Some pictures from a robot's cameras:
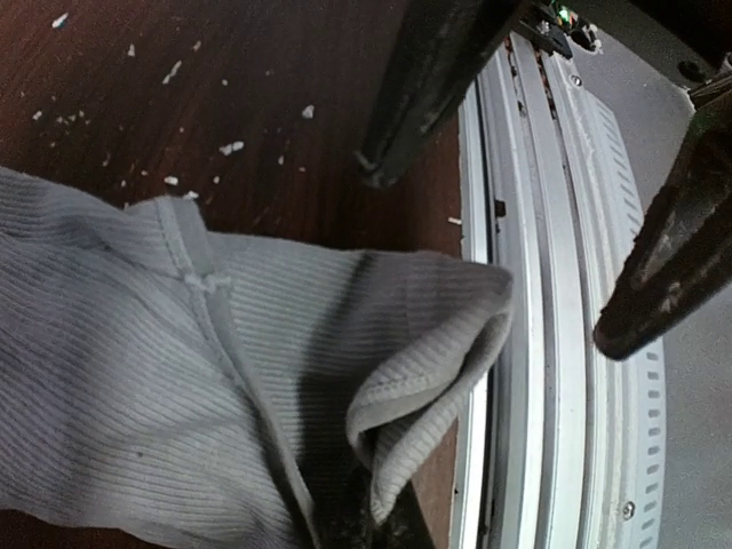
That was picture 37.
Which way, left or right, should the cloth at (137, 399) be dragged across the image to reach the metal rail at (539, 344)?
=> Right
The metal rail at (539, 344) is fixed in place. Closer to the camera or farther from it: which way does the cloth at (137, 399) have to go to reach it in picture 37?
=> Farther
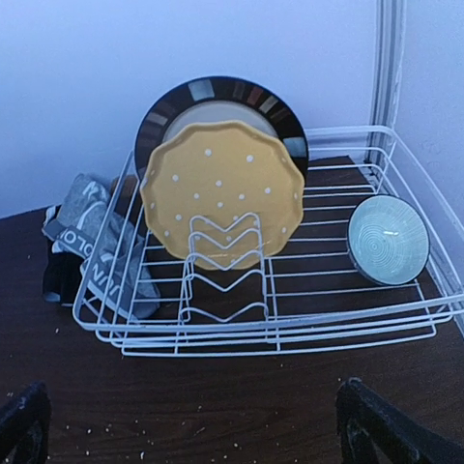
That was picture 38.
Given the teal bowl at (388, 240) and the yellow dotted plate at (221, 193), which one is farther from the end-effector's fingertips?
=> The teal bowl
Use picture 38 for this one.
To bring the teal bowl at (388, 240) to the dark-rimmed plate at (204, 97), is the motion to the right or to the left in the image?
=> Left
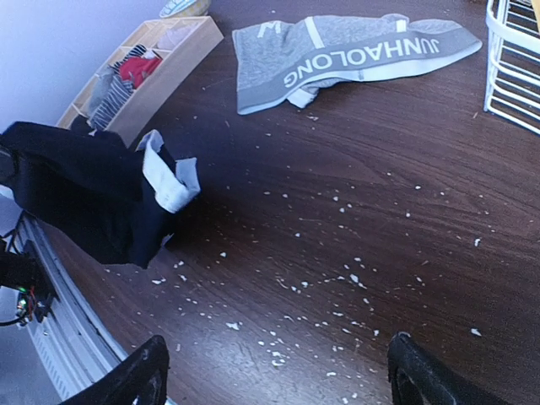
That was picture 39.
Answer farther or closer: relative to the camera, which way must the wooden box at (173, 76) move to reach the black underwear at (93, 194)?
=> Closer
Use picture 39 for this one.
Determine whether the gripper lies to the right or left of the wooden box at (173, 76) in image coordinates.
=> Right
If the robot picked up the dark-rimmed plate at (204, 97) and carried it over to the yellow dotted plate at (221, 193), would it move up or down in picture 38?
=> Down
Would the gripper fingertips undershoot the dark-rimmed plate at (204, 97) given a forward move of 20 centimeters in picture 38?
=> Yes
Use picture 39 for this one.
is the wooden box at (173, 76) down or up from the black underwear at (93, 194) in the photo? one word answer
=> Up
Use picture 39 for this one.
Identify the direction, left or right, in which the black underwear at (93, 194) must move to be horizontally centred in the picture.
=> Right
